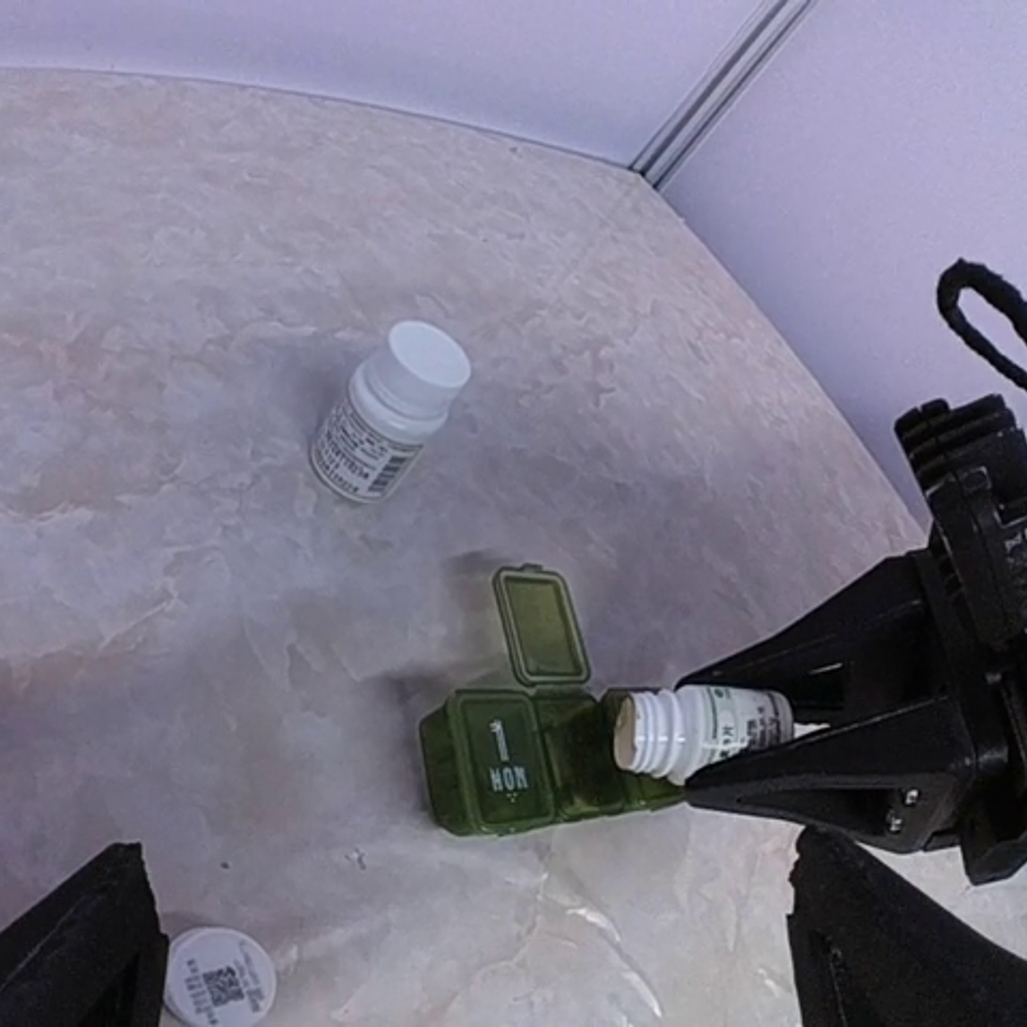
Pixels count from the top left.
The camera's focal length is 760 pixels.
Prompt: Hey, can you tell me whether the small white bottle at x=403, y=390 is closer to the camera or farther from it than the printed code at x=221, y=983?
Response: farther

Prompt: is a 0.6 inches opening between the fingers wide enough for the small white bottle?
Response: No

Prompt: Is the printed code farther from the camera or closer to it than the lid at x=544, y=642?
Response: closer

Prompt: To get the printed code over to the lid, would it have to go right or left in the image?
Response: right

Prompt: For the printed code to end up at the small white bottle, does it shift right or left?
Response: right

